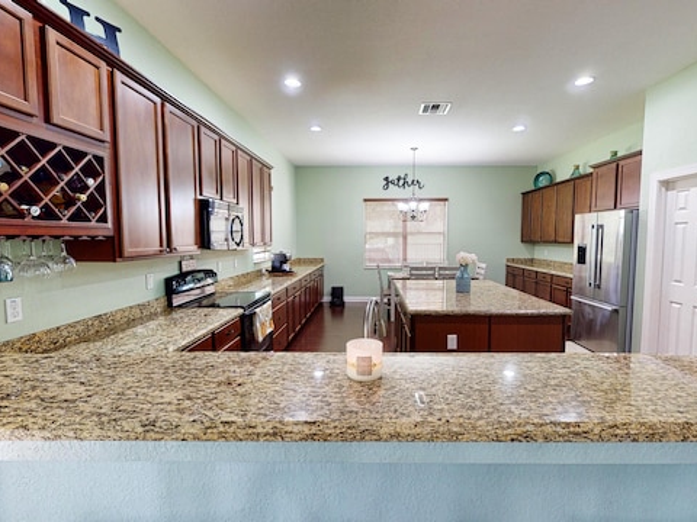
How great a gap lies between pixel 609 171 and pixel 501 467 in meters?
4.85

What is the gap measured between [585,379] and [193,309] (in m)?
2.75

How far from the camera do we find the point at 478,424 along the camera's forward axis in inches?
25.3

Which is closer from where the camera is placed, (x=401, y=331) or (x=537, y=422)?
(x=537, y=422)

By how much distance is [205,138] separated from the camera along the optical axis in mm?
3123

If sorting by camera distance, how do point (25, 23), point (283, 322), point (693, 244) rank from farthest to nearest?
point (283, 322) → point (693, 244) → point (25, 23)

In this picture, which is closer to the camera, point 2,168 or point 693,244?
point 2,168

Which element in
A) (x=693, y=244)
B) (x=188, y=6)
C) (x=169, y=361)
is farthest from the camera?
(x=693, y=244)

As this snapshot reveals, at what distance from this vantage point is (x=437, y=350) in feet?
9.39

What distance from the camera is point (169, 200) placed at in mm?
2547

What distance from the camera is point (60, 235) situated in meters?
1.66

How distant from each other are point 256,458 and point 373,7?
2.62 m

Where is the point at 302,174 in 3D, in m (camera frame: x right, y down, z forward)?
(-0.92, -1.78, 7.66)

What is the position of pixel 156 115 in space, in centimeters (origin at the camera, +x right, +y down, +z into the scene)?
(-122, -93, 243)

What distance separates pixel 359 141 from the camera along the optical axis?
18.4 ft

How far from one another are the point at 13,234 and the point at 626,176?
524 centimetres

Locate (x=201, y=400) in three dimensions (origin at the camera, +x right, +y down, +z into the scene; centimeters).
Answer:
(-29, 28, 75)

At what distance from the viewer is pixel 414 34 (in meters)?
2.65

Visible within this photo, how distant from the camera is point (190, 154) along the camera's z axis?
2.88 meters

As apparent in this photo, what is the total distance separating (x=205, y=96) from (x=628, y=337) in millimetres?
5060

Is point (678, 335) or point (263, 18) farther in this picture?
point (678, 335)

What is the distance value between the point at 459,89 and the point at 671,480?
3563 mm

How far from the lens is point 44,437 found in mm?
659
